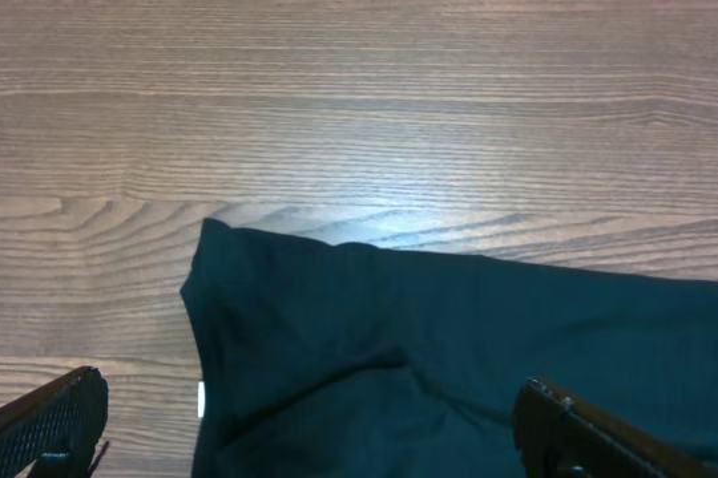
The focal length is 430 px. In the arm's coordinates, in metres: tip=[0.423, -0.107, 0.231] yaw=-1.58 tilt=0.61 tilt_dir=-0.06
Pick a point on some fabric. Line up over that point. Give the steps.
Fabric: at (372, 347)
Where the gripper would land: (301, 332)
Error right in the picture ≈ 0.054 m
Error up in the picture ≈ -0.011 m
Picture right, in the arm's axes = (cos(yaw), sin(yaw)) = (cos(-1.58), sin(-1.58)) = (-0.009, -1.000)
Picture up, in the arm's axes = (-sin(yaw), cos(yaw)) = (1.000, -0.009)
Move = error right * picture right + error up * picture up = 0.054 * (-0.009, -1.000) + (-0.011) * (1.000, -0.009) = (-0.011, -0.054) m
Target = tip + move = (0.423, -0.107) + (-0.011, -0.054) = (0.412, -0.161) m
Distance to move = sqrt((-0.011)^2 + (-0.054)^2) = 0.055 m
Already lined up (within 0.02 m)? 0.055 >= 0.02, so no
